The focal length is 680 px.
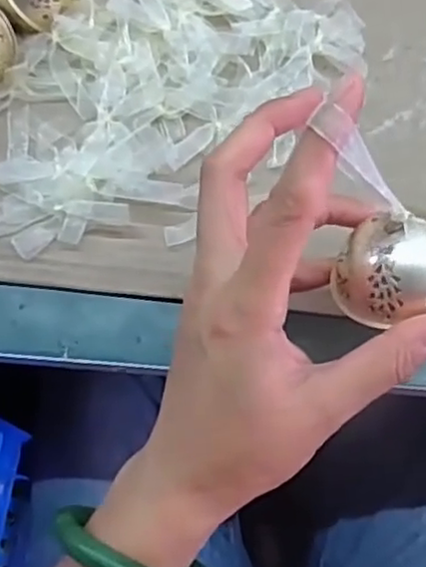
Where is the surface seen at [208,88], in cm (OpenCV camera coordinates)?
(-0.3, -11.3, 39.2)

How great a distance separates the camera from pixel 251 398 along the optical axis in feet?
0.80

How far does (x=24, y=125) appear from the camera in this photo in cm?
39.6

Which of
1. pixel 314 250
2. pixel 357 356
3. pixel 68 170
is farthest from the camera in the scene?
pixel 68 170

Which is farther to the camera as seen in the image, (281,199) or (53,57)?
(53,57)

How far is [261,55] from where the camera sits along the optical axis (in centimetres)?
39.5

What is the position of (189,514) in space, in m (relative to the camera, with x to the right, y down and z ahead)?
(-0.009, 0.088, 0.262)

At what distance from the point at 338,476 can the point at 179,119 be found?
68.0 cm

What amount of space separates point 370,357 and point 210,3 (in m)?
0.25

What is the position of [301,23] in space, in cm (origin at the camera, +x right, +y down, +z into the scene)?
(5.1, -15.1, 39.1)

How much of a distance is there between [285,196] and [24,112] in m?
0.23

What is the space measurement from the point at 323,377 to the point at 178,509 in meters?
0.07

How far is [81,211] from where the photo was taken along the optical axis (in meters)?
0.36

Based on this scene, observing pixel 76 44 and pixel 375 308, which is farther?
pixel 76 44

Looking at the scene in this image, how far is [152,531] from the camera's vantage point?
26.6 cm

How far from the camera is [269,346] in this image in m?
0.24

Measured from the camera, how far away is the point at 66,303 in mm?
369

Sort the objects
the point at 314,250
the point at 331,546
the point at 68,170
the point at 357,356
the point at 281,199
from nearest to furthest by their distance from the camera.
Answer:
the point at 281,199 < the point at 357,356 < the point at 314,250 < the point at 68,170 < the point at 331,546

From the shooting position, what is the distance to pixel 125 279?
367mm

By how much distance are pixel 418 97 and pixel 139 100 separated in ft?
0.53

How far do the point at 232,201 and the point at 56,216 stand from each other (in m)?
0.13

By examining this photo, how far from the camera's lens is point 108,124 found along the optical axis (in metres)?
0.38

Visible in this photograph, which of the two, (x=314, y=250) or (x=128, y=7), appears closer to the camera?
(x=314, y=250)
